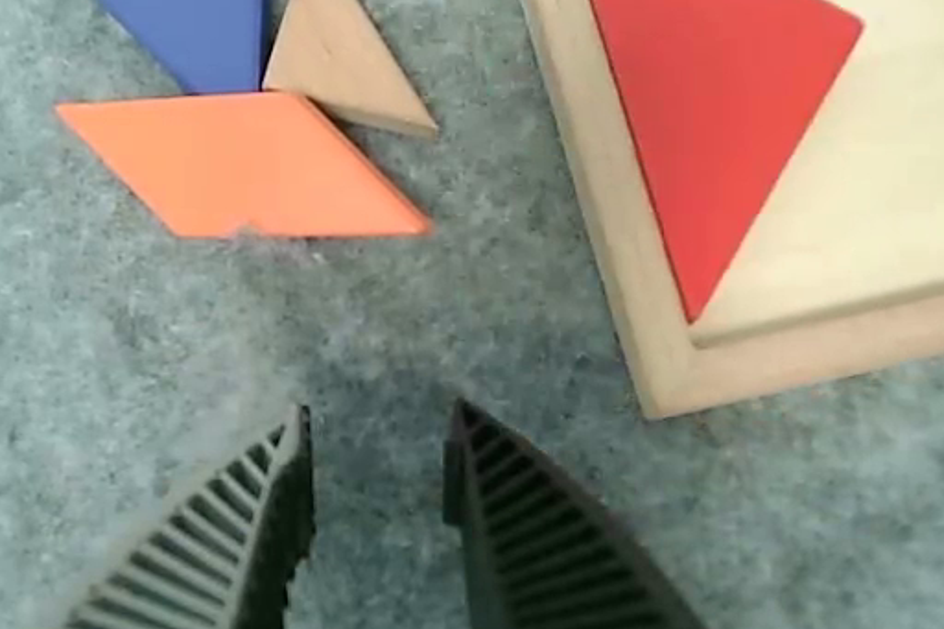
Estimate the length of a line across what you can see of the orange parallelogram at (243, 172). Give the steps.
Physical size ≈ 2.4 cm
Endpoints: (243, 93), (243, 231)
Size in the image = 231 - 93 = 138 px
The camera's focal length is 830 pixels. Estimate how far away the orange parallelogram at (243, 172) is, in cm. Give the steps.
Depth = focal length * physical size / size in the image = 830 * 2.4 / 138 = 14.4 cm
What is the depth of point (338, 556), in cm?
13.9
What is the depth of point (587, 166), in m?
0.145
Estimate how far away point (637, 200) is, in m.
0.142
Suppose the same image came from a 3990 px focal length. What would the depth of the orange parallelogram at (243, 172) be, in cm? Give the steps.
Depth = focal length * physical size / size in the image = 3990 * 2.4 / 138 = 69.4 cm
